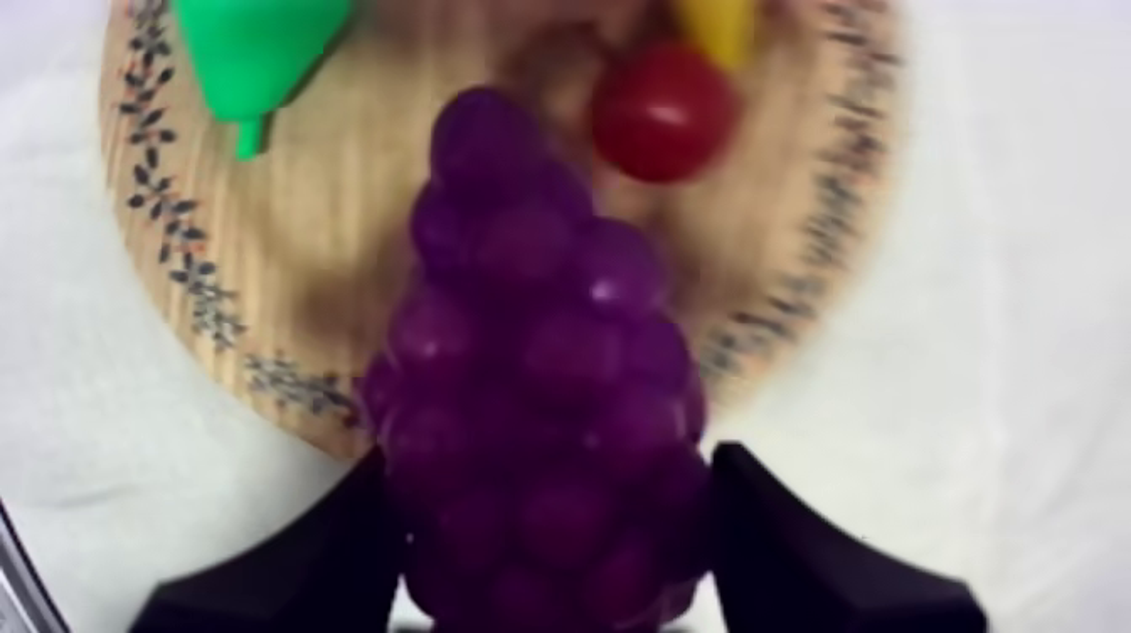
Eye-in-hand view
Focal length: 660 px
**Question:** To pick up the small red fruit, how wide is it across? Use a full sentence.
**Answer:** The width across the small red fruit works out to 1.6in.

**Question:** Along the viewing direction, how far away is the wooden board? Use a full sentence.
**Answer:** The picture puts the wooden board at a depth of 9.0in.

**Question:** What is the depth value of the cloth? Use a full sentence.
**Answer:** The distance between the lens and the cloth is 10.3in.

